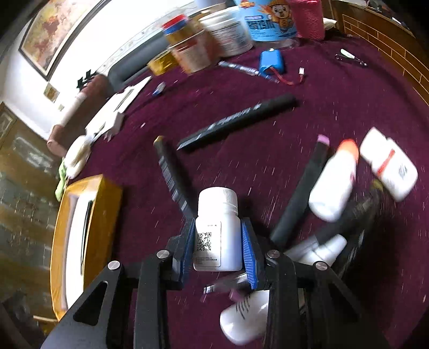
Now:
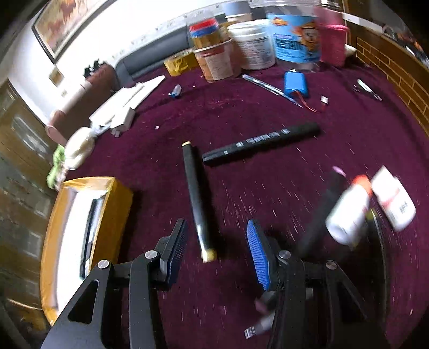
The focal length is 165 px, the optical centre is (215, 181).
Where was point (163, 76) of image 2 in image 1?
[150, 77]
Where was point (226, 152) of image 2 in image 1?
[198, 137]
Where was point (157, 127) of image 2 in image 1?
[142, 125]
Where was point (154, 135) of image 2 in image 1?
[140, 134]
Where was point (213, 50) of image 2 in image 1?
[186, 43]
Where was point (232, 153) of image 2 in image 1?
[204, 137]
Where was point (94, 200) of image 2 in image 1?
[90, 202]
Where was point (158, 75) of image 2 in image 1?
[145, 76]
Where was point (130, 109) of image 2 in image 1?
[118, 113]
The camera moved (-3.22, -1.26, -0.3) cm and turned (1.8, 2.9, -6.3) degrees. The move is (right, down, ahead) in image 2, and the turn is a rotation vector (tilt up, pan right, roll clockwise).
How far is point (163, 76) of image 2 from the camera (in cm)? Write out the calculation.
Match in image 1: (150, 77)
Lens distortion: too large to triangulate
Depth by eye ≈ 40.3 cm
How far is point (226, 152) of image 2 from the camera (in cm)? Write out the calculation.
Match in image 1: (198, 137)
Lens distortion: small
With the camera's turn undone = (198, 137) rotated by (-1.8, -2.9, 6.3) degrees = (194, 140)
Parallax in x = 194 - 226 = -32 px
Pixels from centre = 194 - 215 = -21 px
Depth = (focal length * move right - pixels from centre * move ahead) / parallax = (165 * (-3.22) - (-21) * (-0.3)) / (-32) = (-531.3 - 6.3) / (-32) = -537.6 / (-32) = 16.8 cm
